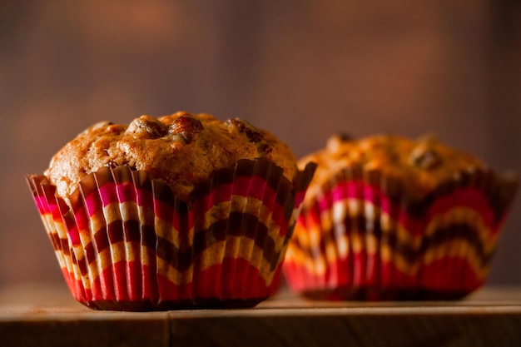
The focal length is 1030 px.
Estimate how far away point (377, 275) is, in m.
0.321
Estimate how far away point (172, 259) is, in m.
0.253
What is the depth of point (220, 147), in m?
0.256
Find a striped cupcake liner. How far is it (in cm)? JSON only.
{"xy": [174, 236], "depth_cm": 25.2}
